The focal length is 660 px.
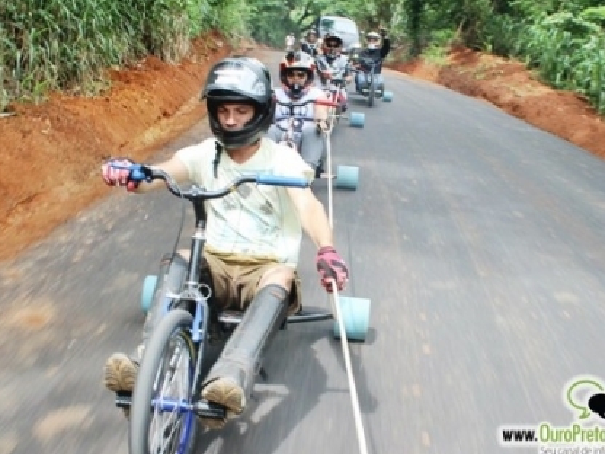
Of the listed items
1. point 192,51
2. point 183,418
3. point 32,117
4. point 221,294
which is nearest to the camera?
point 183,418

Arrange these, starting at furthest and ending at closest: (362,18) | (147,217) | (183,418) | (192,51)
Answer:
1. (362,18)
2. (192,51)
3. (147,217)
4. (183,418)

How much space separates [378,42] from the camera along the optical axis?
45.0ft

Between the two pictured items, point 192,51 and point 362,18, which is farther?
point 362,18

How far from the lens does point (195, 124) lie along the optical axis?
10.3 m

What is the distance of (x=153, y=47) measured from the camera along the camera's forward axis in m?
12.2

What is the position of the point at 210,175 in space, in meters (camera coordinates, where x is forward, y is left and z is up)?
(3.45, 0.48, 0.27)

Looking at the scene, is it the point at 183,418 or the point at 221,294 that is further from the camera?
the point at 221,294

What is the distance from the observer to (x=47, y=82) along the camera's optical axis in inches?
301

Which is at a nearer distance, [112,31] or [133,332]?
[133,332]

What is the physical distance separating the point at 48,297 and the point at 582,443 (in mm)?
3106

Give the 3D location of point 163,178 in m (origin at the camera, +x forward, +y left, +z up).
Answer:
(2.93, 0.62, 0.22)

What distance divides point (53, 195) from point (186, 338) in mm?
4018

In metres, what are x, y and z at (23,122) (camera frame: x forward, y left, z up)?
(6.63, 2.80, 1.05)

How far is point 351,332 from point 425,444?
3.09 feet

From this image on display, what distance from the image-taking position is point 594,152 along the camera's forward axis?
1071cm

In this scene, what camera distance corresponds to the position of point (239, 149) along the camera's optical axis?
3.34 meters

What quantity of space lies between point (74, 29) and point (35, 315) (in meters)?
5.47

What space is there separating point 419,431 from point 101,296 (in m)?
2.21

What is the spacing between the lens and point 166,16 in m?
12.0

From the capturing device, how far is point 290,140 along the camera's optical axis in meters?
6.64

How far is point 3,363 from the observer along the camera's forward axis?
10.9ft

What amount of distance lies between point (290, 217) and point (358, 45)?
36.4 feet
